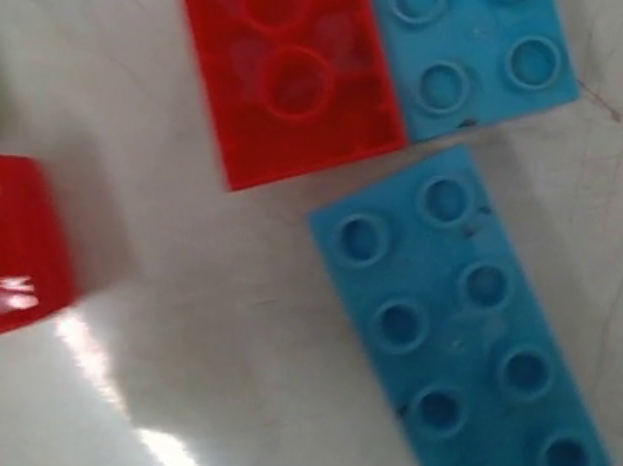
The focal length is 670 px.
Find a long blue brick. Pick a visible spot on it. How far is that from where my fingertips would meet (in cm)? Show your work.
Where the fingertips would meet: pixel (320, 433), depth ≈ 9.3 cm
Long blue brick: pixel (463, 341), depth ≈ 11.7 cm
Forward = object depth - fingertip depth = 11.7 - 9.3 = 2.4 cm
Right of the fingertips ≈ 2.6 cm
Down from the fingertips ≈ -0.7 cm
Total distance = sqrt(forward^2 + right^2 + down^2) = sqrt(2.4^2 + 2.6^2 + (-0.7)^2) = 3.6 cm
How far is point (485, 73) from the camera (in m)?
0.116
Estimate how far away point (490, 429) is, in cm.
11.6
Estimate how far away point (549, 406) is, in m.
0.116
